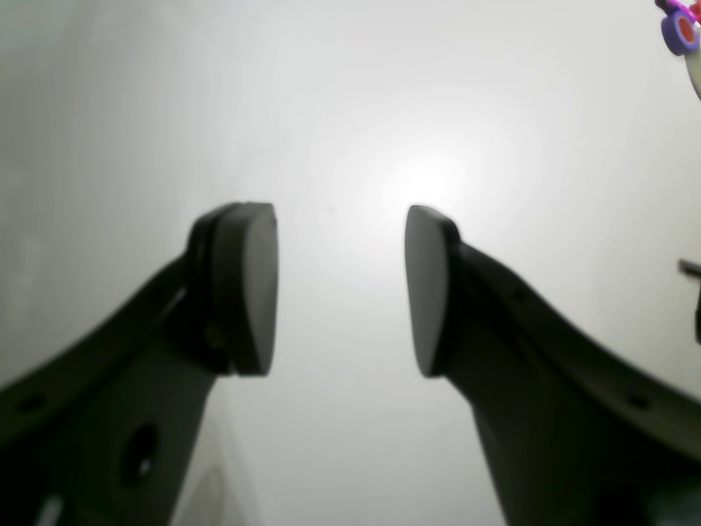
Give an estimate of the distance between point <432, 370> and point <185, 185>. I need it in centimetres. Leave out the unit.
17.2

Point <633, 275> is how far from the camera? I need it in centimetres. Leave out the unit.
39.6

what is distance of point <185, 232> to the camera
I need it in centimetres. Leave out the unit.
20.9

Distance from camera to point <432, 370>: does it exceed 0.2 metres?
No.

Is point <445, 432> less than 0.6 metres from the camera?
Yes.

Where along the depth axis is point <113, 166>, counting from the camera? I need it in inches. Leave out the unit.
7.8

